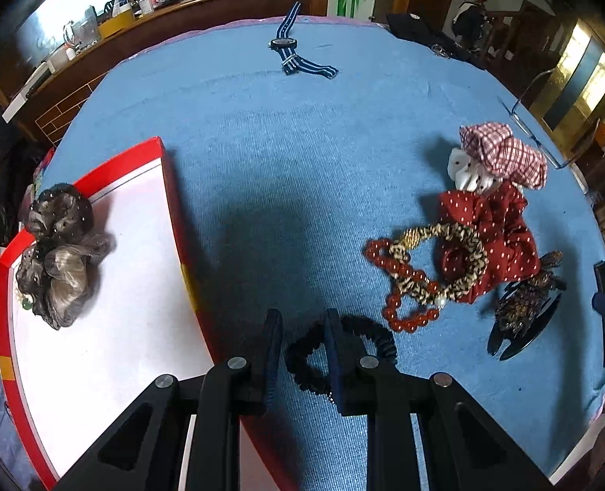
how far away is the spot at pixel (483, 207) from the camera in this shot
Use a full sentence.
In this image, the depth of the spot at pixel (483, 207) is roughly 13.6 cm.
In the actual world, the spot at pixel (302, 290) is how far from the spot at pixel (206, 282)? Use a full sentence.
Going straight from the spot at pixel (302, 290) to the spot at pixel (206, 282) covers 5.9 cm.
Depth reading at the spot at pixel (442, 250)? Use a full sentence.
In this image, the depth of the spot at pixel (442, 250) is roughly 14.1 cm.
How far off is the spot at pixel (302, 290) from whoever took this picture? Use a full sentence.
From the viewpoint of this photo, the spot at pixel (302, 290) is 13.9 cm away.
